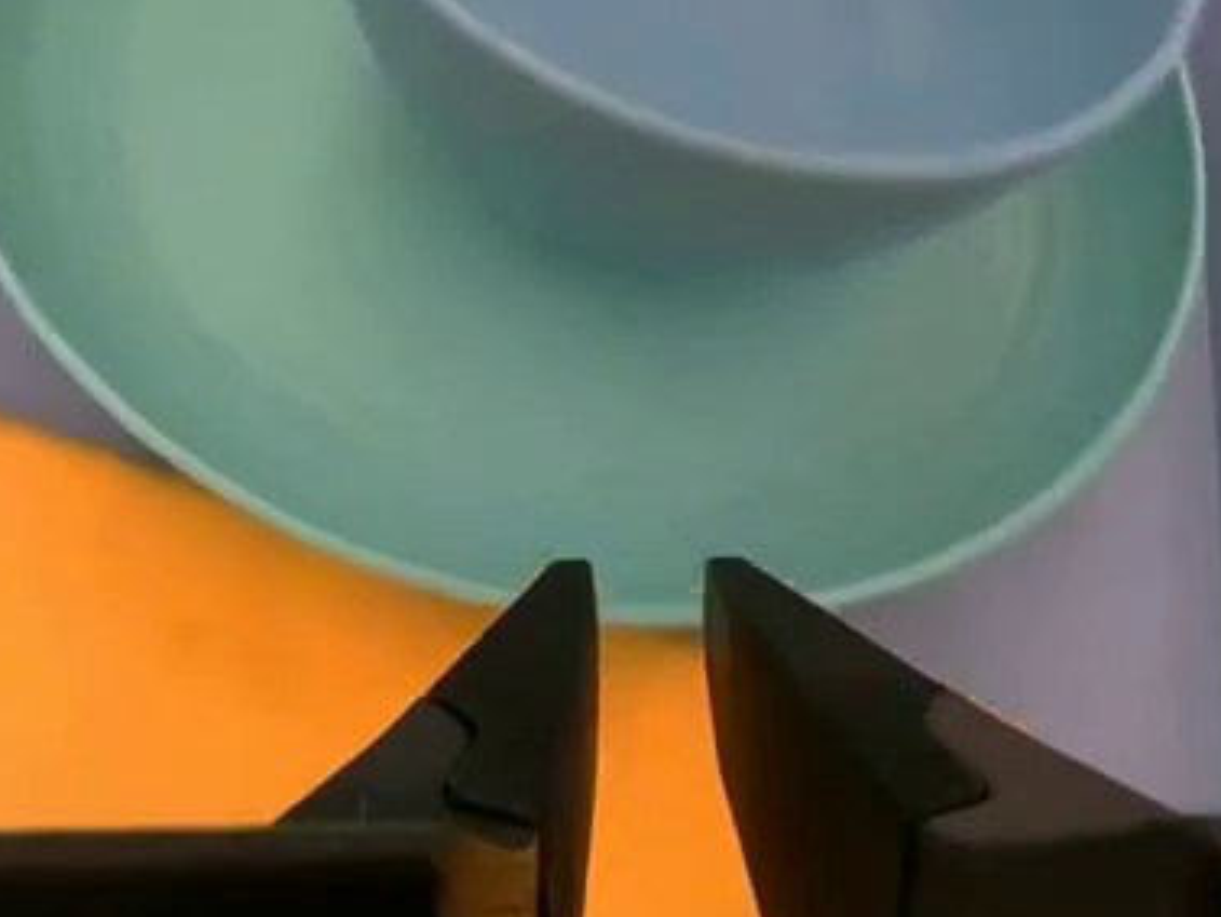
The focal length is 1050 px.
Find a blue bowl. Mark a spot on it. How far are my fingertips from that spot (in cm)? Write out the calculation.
Where the fingertips would meet: pixel (640, 593), depth ≈ 11.0 cm
Blue bowl: pixel (762, 27), depth ≈ 22.3 cm
Ahead = object depth - fingertip depth = 22.3 - 11.0 = 11.3 cm
Right of the fingertips ≈ 3.7 cm
Down from the fingertips ≈ -10.0 cm
Total distance = √(ahead² + right² + down²) = √(11.3² + 3.7² + (-10.0)²) = 15.5 cm
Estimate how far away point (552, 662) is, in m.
0.081
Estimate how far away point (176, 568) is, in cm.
17.7
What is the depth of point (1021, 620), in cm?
20.5
